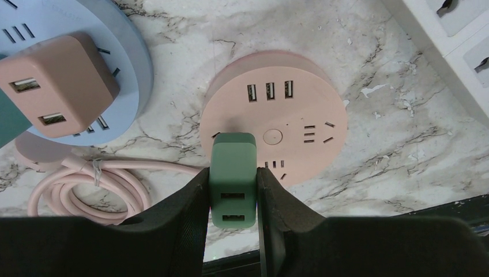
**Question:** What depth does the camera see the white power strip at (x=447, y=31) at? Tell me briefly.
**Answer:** About 140 millimetres from the camera.

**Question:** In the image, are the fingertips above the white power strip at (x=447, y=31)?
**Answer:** No.

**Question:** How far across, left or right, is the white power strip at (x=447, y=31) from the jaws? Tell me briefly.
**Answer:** Estimate: 121 millimetres right.

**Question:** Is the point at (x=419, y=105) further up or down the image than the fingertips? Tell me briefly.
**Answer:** In the image, the point at (x=419, y=105) appears further up.

